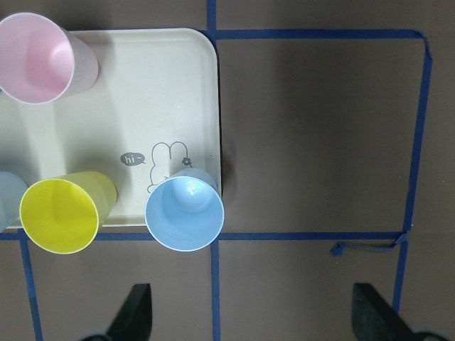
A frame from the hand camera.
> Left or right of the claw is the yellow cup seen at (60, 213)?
left
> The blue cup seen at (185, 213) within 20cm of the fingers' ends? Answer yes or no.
no
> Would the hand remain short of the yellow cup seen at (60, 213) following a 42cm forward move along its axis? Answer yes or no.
no
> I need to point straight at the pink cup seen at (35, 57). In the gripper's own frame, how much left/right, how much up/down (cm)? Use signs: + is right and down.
-21.0, -15.4
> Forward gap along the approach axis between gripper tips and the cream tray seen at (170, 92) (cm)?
22.5
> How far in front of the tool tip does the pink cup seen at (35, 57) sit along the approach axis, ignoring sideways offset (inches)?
7.5
